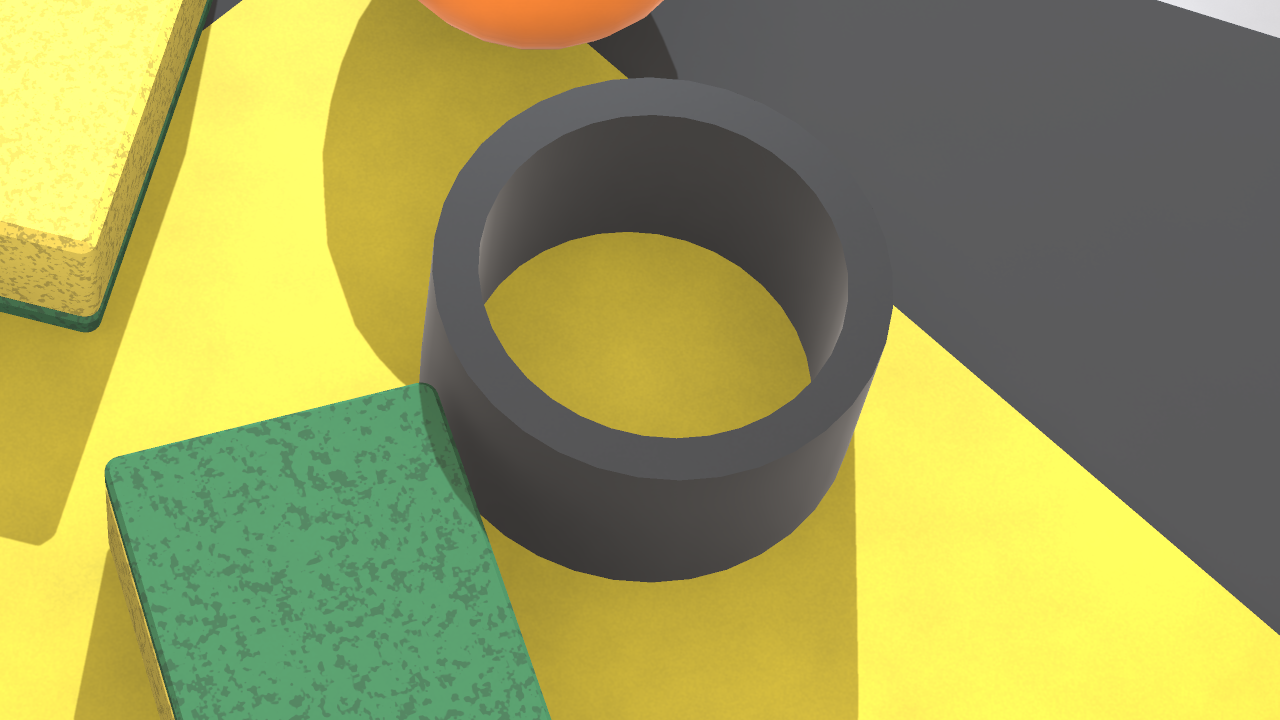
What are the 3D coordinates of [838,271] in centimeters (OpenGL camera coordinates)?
(4.1, 1.8, -70.8)

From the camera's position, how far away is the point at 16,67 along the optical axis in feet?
2.344

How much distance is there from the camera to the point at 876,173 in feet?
2.533

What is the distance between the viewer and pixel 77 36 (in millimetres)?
720

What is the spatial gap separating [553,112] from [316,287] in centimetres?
7.0

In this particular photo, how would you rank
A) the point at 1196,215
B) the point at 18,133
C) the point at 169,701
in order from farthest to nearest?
1. the point at 1196,215
2. the point at 18,133
3. the point at 169,701

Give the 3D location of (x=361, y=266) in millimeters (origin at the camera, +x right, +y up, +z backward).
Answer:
(-61, 20, -743)

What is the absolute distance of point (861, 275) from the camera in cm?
70.0

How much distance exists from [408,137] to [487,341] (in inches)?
3.64

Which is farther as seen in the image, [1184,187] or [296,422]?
[1184,187]

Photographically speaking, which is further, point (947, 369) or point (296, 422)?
point (947, 369)

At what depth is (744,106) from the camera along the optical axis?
716 millimetres

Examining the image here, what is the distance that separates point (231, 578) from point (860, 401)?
5.22 inches

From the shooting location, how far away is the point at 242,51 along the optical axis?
76.6 cm

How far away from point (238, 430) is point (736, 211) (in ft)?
0.407

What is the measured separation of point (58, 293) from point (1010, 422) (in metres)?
0.206

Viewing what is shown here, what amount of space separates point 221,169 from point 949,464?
0.172 metres

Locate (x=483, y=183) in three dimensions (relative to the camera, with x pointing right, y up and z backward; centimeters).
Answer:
(-3.2, 3.6, -70.0)

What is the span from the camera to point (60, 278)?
2.322ft

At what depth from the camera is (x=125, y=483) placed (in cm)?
67.3

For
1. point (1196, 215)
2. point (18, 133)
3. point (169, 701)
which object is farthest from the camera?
point (1196, 215)

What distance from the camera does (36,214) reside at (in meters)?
0.698
